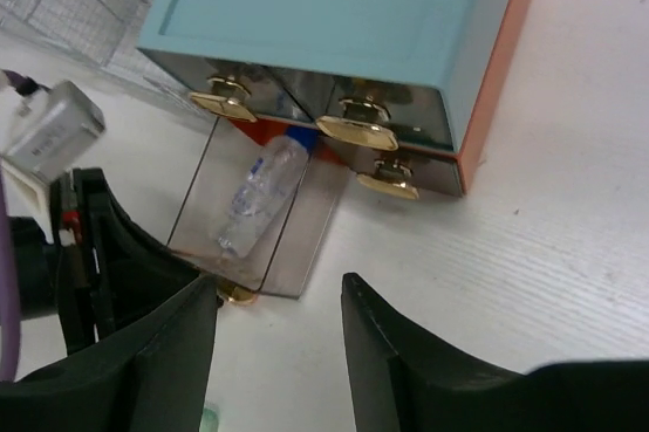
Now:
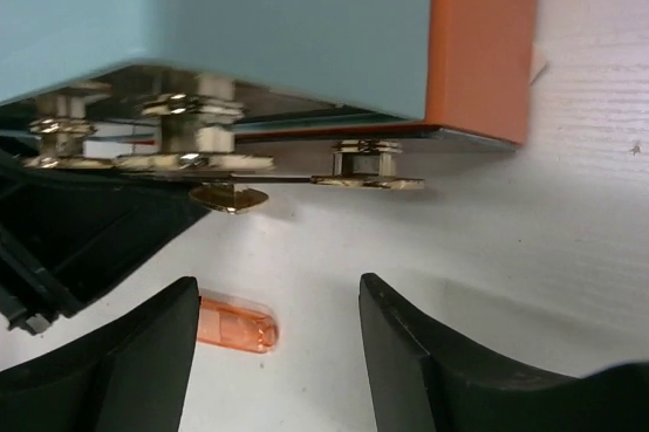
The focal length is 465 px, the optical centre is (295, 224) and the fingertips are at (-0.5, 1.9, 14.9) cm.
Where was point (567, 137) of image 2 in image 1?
[485, 198]
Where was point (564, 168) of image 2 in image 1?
[480, 213]
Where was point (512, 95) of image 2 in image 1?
[473, 165]
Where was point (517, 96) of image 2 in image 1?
[473, 168]
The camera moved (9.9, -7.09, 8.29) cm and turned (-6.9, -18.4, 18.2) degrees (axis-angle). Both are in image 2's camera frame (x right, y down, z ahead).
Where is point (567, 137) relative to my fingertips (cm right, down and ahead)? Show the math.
Match in image 1: (485, 198)
Lens distortion: small
Without the rotation = (485, 198) rotated by (6.9, 18.4, -18.2) degrees = (665, 30)
Disparity in y = 30 − 137 = -107 px
Pixels from centre = 30 − 224 = -194 px
Depth = (focal length × move down − pixels from centre × move ahead) / disparity = (465 × (-7.09) − (-194) × 8.29) / (-107) = (-3296.85 − (-1608.26)) / (-107) = -1688.59 / (-107) = 15.8 cm
Right of the camera ≈ 9.4 cm
Down from the camera ≈ -3.0 cm
Offset = (right, down, depth) − fingertips = (9.4, -3.0, 15.8) − (-0.5, 1.9, 14.9) = (9.9, -4.9, 0.9) cm
Between the fingers? no
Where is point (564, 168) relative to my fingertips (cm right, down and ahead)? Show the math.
Match in image 1: (480, 213)
Lens distortion: small
Without the rotation = (480, 213) rotated by (6.9, 18.4, -18.2) degrees = (663, 50)
Disparity in y = 50 − 168 = -118 px
Pixels from centre = 50 − 224 = -174 px
Depth = (focal length × move down − pixels from centre × move ahead) / disparity = (465 × (-7.09) − (-174) × 8.29) / (-118) = (-3296.85 − (-1442.46)) / (-118) = -1854.39 / (-118) = 15.7 cm
Right of the camera ≈ 9.2 cm
Down from the camera ≈ -2.0 cm
Offset = (right, down, depth) − fingertips = (9.2, -2.0, 15.7) − (-0.5, 1.9, 14.9) = (9.7, -3.9, 0.8) cm
Between the fingers? no
